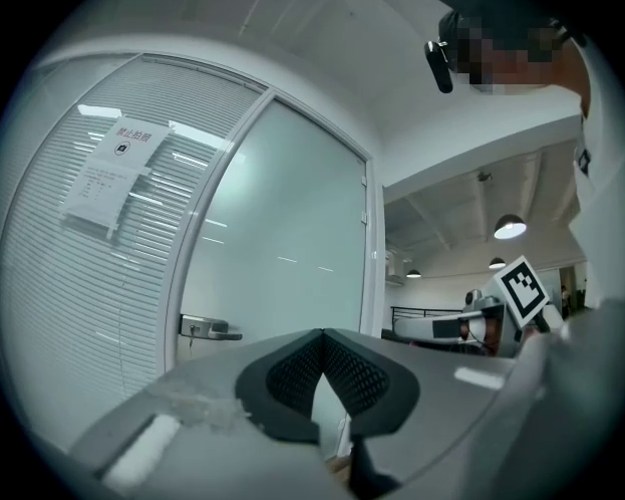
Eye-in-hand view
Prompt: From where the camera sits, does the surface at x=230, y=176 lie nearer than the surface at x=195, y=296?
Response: nope

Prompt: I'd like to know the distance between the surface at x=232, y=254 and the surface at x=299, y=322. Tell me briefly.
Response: Around 411 millimeters, point to point.

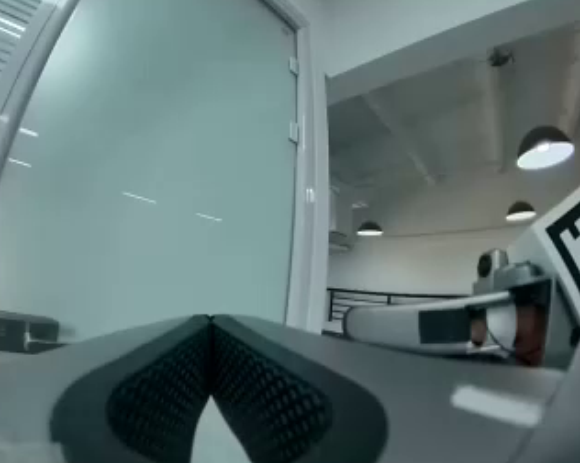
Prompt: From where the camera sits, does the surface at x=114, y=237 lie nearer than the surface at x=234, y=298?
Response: yep

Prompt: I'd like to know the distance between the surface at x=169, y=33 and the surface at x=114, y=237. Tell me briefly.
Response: Around 591 millimeters, point to point.

